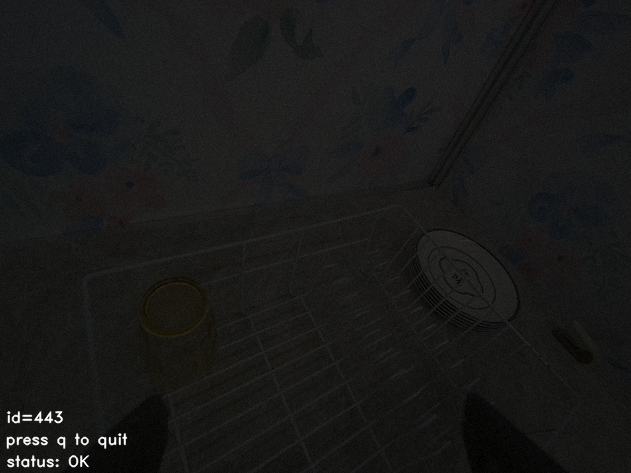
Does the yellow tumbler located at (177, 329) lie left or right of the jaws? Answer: left
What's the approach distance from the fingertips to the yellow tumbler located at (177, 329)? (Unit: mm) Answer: 156
